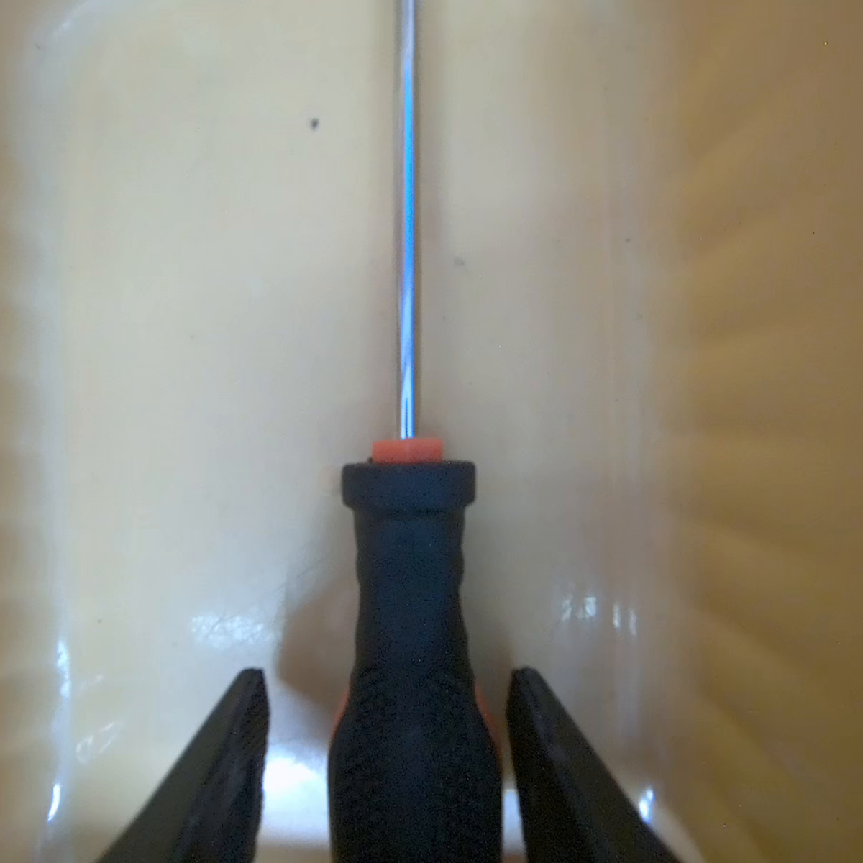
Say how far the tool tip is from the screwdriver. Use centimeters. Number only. 2
